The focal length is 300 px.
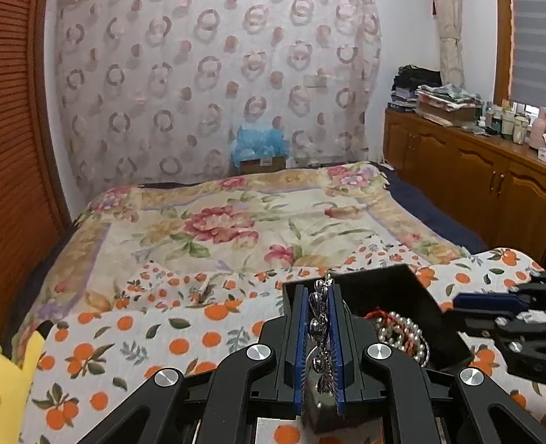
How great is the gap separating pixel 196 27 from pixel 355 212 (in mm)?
1561

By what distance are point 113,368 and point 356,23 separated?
7.399ft

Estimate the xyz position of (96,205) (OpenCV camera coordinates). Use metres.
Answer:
(-0.795, -0.068, 1.168)

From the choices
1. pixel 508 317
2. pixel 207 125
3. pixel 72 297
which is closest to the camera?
pixel 508 317

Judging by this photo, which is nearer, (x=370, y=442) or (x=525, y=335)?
(x=525, y=335)

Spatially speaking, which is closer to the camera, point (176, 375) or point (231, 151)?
point (176, 375)

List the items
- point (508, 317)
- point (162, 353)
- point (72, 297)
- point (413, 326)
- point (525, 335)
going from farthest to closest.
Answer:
point (72, 297)
point (162, 353)
point (413, 326)
point (508, 317)
point (525, 335)

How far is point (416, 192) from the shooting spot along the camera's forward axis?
1228mm

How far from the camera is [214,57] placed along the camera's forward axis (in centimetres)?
171.8

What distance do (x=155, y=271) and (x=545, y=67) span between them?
7.123ft

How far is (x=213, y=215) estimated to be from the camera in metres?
1.146

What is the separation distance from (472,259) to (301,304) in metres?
0.364

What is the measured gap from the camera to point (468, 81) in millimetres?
1601

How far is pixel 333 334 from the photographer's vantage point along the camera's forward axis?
88 mm

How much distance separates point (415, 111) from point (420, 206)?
1040 millimetres

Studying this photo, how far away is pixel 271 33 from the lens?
5.609 feet

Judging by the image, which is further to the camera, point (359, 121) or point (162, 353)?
point (359, 121)

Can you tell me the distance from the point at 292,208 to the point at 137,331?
912 millimetres

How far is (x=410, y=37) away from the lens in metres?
1.810

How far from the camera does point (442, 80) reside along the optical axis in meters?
1.718

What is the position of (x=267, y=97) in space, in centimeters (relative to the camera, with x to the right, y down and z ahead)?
(-5.4, -84.8, 192.9)

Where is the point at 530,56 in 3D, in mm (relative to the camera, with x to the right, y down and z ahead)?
(1511, -1030, 1080)

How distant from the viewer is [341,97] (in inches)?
77.12
